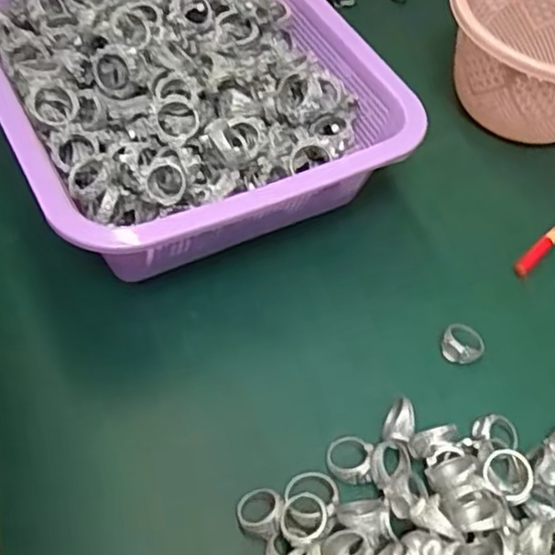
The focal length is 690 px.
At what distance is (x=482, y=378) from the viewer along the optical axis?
39.8 centimetres

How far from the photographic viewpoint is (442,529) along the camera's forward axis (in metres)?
0.306

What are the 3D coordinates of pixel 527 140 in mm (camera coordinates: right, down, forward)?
(188, -103, 510)

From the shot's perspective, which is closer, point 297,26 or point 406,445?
point 406,445

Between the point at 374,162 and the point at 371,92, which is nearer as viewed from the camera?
the point at 374,162

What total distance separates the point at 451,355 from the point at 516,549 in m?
0.115

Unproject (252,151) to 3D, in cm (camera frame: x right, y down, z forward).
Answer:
(-1.4, -7.1, 38.8)

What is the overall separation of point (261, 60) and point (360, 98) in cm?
6.7

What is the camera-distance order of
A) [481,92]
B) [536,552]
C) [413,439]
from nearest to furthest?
[536,552]
[413,439]
[481,92]

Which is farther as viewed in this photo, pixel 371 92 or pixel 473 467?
pixel 371 92

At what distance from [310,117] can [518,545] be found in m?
0.259

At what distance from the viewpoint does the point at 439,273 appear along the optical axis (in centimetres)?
43.2

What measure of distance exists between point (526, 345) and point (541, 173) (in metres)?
0.155

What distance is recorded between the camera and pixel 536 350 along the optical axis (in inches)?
16.17

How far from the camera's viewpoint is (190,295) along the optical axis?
0.399 meters

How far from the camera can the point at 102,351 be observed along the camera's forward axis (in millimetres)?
391

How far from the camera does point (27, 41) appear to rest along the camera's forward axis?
0.441 meters

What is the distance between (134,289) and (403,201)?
0.191 meters

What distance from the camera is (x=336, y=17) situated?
0.446 m

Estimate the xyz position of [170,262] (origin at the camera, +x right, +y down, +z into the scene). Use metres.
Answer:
(-0.061, -0.009, 0.398)

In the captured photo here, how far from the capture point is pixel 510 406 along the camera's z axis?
39.3cm

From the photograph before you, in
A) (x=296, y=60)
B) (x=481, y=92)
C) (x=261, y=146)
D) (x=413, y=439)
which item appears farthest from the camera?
(x=481, y=92)
